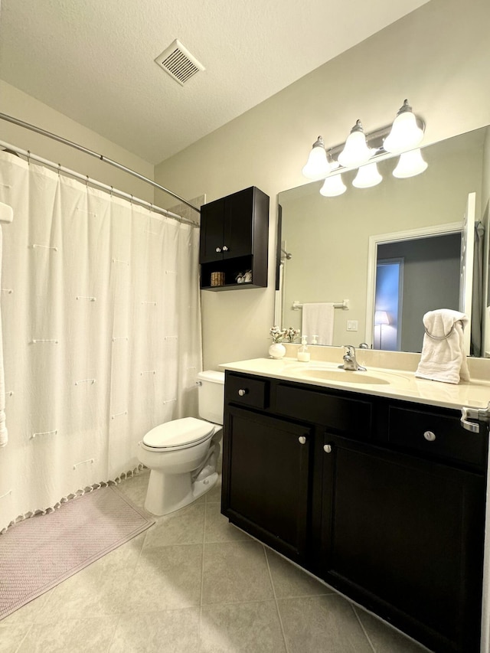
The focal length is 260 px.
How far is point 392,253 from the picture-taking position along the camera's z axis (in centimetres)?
136

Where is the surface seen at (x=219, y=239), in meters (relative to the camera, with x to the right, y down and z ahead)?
(-0.19, -0.63, 1.87)

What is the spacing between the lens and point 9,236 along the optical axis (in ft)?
4.30

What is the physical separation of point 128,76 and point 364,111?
1.53 metres

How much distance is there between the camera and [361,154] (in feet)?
4.57

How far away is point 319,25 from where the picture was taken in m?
1.39

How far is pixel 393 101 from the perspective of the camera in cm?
136

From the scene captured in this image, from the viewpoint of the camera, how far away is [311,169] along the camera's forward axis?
60.6 inches

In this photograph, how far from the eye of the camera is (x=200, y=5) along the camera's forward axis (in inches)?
51.6

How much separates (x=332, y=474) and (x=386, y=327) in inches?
31.2

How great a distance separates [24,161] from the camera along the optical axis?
1344 millimetres

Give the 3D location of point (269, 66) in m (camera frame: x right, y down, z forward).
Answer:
(0.15, -1.62, 1.62)

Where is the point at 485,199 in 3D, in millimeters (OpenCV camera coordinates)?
(1051, -555, 1130)

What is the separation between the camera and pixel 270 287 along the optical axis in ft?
6.05

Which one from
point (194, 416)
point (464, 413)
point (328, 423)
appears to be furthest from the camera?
point (194, 416)

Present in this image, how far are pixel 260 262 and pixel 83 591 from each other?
1.84m

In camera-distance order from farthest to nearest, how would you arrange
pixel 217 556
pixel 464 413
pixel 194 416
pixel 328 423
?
pixel 194 416, pixel 217 556, pixel 328 423, pixel 464 413

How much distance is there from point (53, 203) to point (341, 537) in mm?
2124

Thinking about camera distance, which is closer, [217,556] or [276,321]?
[217,556]

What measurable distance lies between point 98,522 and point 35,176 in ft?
6.22

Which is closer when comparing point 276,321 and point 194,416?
point 276,321

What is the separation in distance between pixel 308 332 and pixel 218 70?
69.3 inches
